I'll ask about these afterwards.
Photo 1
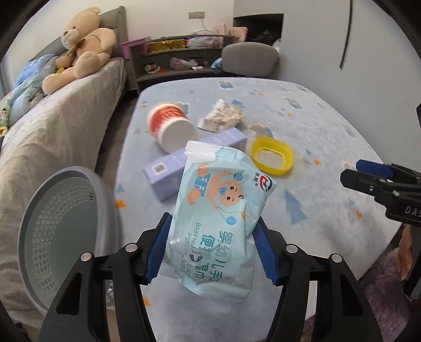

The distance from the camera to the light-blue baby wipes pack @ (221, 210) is 0.09 m.
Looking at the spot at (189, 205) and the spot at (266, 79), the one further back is the spot at (266, 79).
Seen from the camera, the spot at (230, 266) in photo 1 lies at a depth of 0.08 m.
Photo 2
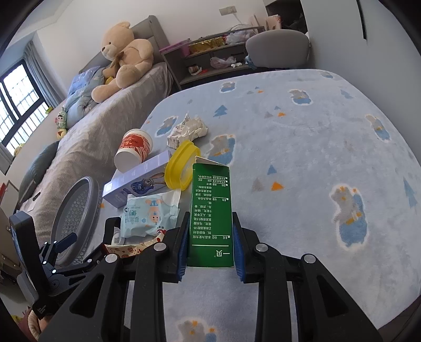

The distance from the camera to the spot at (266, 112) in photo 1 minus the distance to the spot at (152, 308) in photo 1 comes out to 0.24 m.
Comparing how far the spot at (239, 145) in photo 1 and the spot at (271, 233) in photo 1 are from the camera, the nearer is the spot at (271, 233) in photo 1.
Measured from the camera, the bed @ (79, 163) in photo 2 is 0.56 m away.
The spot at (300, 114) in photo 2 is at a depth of 0.27 m.
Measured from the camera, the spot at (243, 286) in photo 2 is 0.14 m away.
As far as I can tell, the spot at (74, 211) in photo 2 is 0.38 m from the camera.
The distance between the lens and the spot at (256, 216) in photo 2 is 0.19 m.
